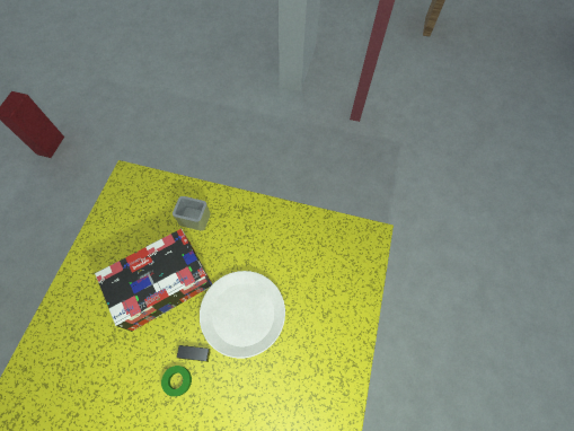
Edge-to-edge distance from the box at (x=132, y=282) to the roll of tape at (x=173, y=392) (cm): 11.9
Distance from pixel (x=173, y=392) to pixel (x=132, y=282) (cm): 24.7
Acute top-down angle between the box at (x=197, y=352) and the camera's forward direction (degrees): 86
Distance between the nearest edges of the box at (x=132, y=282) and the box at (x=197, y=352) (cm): 8.8
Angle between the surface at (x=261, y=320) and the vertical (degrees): 90
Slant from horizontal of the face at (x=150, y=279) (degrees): 0
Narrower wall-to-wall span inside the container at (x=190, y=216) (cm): 4.7
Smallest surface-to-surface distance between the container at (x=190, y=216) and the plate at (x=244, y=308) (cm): 14.4
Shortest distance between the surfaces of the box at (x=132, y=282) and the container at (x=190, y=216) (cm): 3.7
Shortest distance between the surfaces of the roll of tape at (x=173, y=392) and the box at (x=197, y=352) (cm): 1.5
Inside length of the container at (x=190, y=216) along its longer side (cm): 6.2
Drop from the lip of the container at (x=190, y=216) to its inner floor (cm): 5.1
